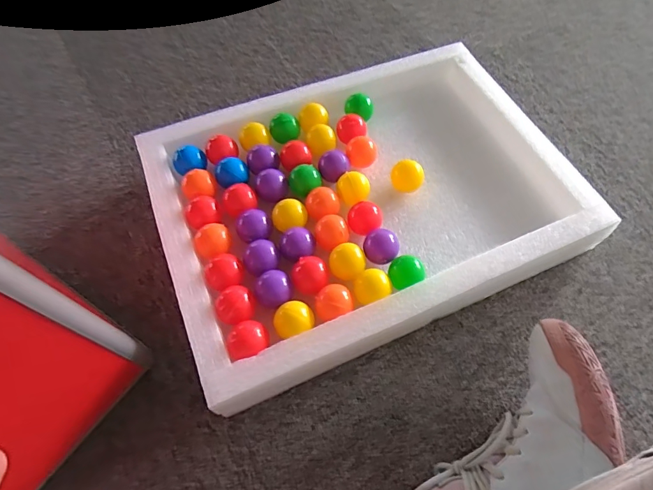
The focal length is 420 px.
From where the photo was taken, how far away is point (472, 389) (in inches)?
15.82

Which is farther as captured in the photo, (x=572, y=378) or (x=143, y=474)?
(x=143, y=474)

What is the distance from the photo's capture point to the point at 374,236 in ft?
1.402

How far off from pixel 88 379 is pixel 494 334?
0.510 meters

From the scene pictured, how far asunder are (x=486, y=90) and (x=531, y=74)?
15.2 centimetres

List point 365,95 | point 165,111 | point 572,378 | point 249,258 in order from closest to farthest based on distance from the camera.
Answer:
point 572,378, point 249,258, point 365,95, point 165,111

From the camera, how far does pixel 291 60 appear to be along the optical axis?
655mm

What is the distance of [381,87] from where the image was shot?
543 mm

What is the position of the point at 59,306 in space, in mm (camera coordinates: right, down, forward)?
(-177, 41, 300)

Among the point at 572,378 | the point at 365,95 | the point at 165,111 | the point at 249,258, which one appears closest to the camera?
the point at 572,378

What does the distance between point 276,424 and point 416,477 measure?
137mm

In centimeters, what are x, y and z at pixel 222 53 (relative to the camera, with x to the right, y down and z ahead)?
(-15.7, -29.6, 66.9)

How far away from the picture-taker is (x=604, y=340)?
0.413m

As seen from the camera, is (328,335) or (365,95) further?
(365,95)

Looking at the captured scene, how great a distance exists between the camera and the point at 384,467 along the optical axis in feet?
1.233

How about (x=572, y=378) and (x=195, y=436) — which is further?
(x=195, y=436)

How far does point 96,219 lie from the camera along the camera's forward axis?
531 millimetres

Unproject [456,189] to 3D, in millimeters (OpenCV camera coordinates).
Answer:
(154, -65, 478)

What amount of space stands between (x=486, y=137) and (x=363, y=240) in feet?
0.692

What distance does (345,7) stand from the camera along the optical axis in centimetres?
70.9

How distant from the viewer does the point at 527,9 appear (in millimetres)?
691

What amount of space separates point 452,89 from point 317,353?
0.381 meters

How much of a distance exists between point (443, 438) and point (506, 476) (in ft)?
0.265
